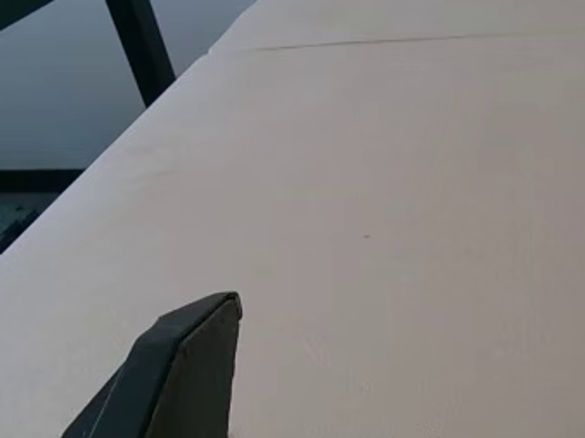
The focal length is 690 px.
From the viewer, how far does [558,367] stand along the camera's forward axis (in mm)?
195

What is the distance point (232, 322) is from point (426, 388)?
95mm

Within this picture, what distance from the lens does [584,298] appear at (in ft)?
0.715

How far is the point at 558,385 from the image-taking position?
19.0cm

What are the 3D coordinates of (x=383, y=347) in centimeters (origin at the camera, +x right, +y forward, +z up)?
(3.0, 22.0, -4.2)

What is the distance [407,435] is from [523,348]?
0.048 metres

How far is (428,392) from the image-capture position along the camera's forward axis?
20.0cm

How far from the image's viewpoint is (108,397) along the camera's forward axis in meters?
0.094

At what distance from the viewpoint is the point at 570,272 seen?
23.0 centimetres

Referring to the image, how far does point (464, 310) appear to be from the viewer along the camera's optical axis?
0.741ft

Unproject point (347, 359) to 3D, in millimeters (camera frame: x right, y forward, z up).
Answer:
(18, 219, -45)

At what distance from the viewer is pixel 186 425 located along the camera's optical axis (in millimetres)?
100

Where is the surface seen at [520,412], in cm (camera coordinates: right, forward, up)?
(6.5, 18.5, -5.5)

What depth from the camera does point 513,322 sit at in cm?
21.6
